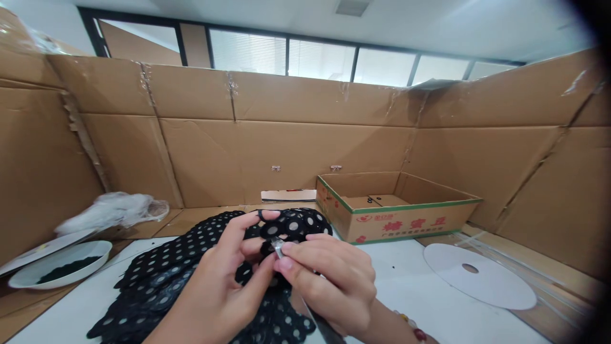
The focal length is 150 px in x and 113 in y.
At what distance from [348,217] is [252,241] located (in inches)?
12.64

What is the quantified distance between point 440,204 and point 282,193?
0.634m

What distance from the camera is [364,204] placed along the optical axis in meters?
0.659

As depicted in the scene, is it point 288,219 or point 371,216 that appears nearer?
point 288,219

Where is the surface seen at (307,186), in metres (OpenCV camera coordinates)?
(0.038, 0.094, 0.655)

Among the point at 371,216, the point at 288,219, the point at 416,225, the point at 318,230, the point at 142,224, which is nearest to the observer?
the point at 288,219

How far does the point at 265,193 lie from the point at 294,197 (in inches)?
7.93

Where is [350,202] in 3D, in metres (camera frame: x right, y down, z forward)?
(0.229, 0.193, 0.683)

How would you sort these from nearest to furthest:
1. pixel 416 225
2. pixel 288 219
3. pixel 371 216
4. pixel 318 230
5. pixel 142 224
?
1. pixel 288 219
2. pixel 318 230
3. pixel 371 216
4. pixel 416 225
5. pixel 142 224

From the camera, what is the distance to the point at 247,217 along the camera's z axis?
0.136 m

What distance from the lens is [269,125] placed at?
0.520 m

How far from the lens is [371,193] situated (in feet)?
2.400

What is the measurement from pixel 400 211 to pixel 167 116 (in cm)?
76.6

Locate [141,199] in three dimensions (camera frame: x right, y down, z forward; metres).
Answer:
(-0.534, 0.135, 0.520)

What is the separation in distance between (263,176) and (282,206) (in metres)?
0.176

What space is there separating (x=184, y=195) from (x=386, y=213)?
27.61 inches

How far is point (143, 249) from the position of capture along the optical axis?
1.336ft

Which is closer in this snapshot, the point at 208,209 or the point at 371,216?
the point at 371,216

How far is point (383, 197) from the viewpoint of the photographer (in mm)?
718

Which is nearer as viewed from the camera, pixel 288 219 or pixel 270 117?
pixel 288 219

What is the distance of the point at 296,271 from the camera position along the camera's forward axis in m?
0.113

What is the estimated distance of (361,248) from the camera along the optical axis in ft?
1.447

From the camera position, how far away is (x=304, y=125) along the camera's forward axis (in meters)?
0.541
